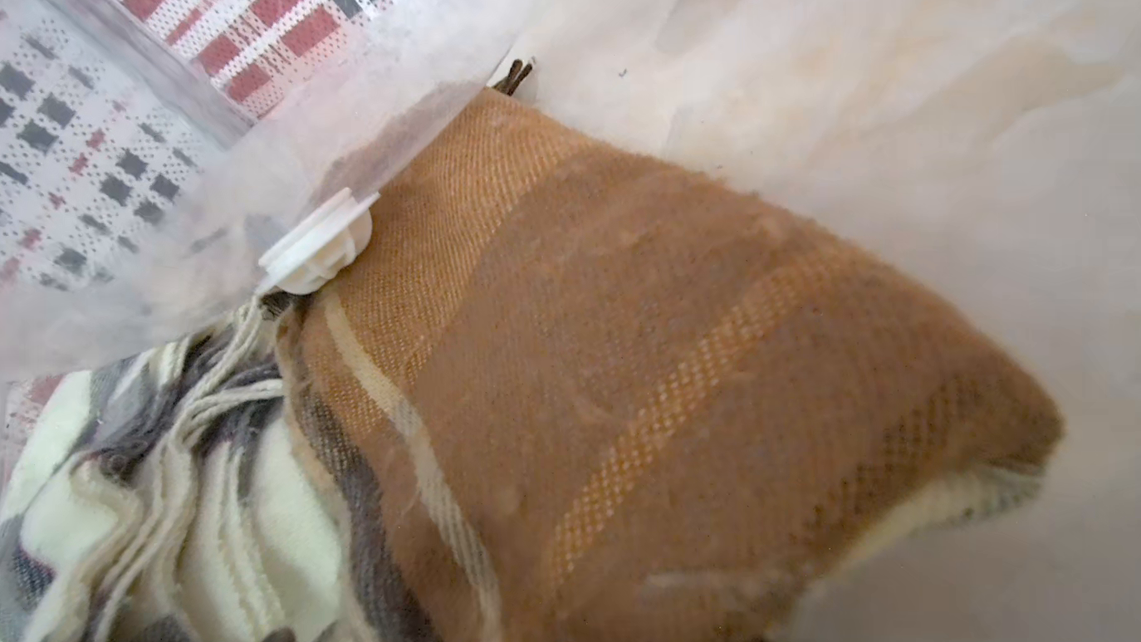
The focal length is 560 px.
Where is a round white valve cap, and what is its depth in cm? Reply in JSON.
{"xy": [317, 249], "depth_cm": 18.7}
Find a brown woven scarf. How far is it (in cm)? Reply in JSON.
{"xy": [627, 398], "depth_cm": 10.5}
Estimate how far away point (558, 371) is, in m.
0.12
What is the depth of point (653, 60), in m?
0.25
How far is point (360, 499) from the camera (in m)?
0.14
